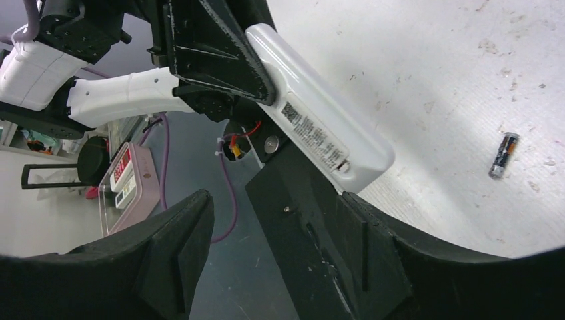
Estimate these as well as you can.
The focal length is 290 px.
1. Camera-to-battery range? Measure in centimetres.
25.9 cm
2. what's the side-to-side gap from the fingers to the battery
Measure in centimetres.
right 20.9 cm
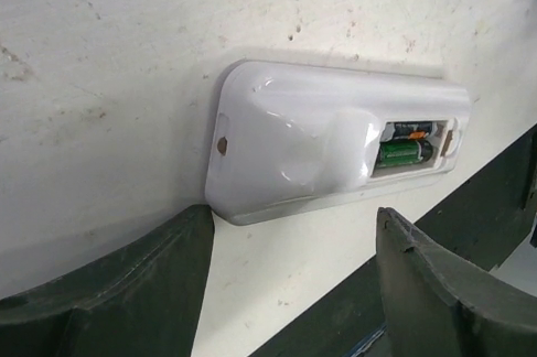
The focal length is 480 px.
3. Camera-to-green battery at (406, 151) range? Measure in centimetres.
18.9 cm
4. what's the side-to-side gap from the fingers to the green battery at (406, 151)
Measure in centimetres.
right 4.3 cm
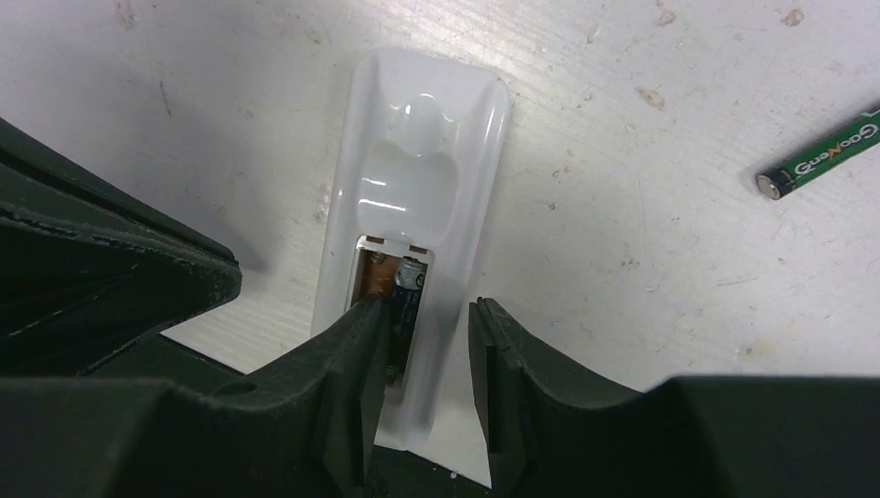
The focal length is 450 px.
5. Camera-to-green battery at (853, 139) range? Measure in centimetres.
13.1 cm
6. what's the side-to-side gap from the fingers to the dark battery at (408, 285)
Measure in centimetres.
left 0.6 cm
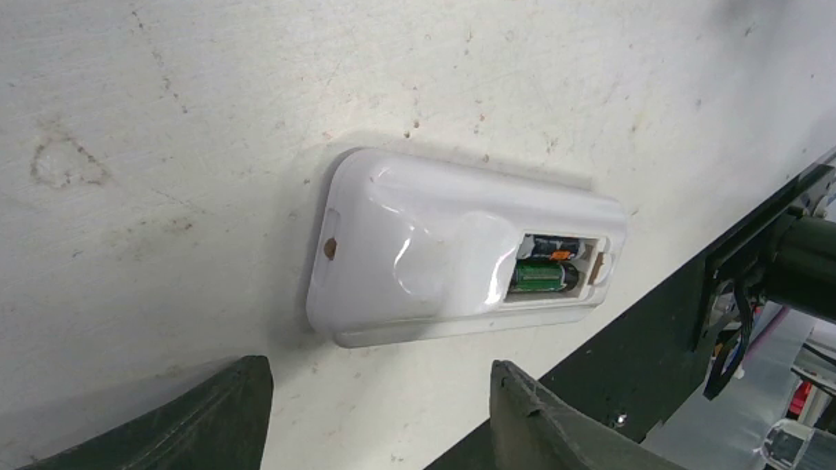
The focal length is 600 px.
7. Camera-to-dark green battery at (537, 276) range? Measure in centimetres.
19.1 cm
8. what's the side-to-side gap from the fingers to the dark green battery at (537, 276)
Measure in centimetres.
right 4.9 cm
